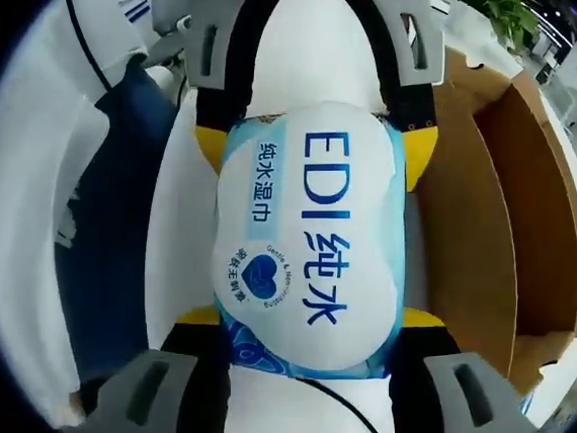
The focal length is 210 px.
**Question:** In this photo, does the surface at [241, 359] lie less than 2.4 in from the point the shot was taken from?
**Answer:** No.

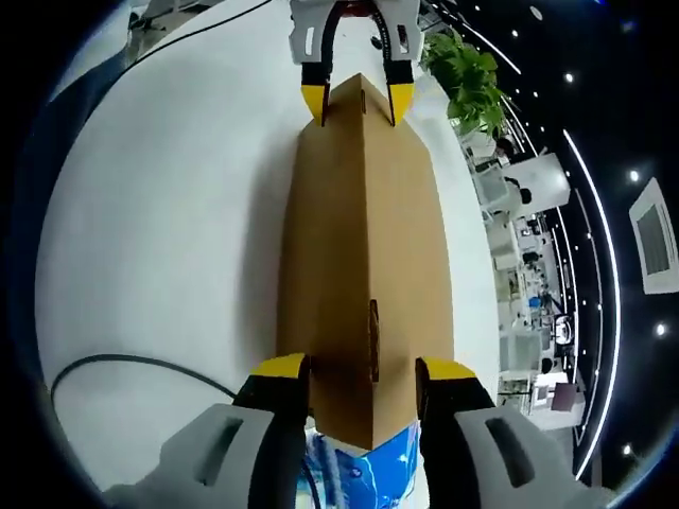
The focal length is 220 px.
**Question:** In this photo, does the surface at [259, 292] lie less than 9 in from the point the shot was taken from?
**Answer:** Yes.

